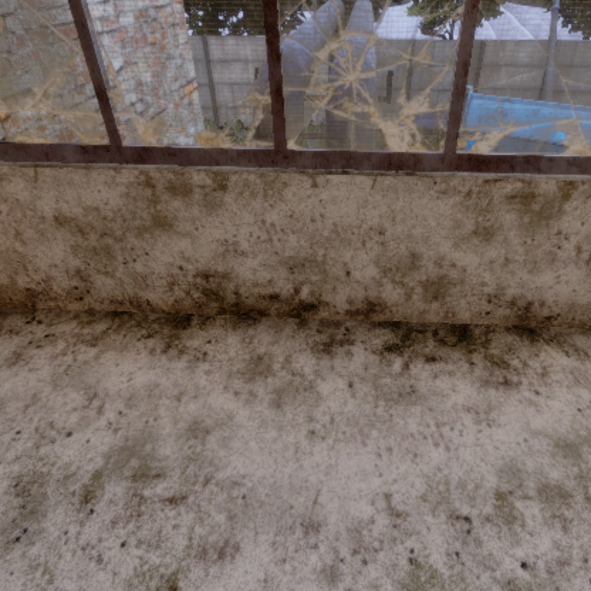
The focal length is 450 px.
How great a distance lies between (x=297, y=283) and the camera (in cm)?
236

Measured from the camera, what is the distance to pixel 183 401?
204 centimetres

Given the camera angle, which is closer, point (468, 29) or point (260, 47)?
point (468, 29)

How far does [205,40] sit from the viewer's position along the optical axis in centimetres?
2015

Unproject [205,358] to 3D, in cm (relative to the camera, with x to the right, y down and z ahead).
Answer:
(-43, 31, 226)

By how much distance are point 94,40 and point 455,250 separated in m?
1.72

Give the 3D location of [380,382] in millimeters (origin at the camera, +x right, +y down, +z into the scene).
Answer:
(397, 406, 2051)

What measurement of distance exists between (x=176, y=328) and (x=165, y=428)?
661mm

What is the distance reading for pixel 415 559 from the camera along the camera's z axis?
1.41 m

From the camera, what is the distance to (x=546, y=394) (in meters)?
1.92

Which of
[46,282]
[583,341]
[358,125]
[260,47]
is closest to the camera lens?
[583,341]

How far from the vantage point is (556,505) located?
59.4 inches

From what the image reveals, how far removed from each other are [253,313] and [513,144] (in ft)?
46.7

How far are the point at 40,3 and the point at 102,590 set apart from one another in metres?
3.36

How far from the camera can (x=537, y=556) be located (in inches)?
54.2

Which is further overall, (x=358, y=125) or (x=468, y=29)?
(x=358, y=125)

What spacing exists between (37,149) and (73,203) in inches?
10.1

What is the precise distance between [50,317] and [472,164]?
7.53 feet

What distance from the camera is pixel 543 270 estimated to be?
2113 millimetres

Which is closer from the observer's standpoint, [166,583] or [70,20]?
[166,583]

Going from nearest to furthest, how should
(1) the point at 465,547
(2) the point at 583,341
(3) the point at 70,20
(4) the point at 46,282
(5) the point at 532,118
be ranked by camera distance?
(1) the point at 465,547
(2) the point at 583,341
(4) the point at 46,282
(3) the point at 70,20
(5) the point at 532,118

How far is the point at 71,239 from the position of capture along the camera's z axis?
7.83ft

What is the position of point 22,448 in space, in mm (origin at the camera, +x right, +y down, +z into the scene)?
(-1073, 612, 1902)
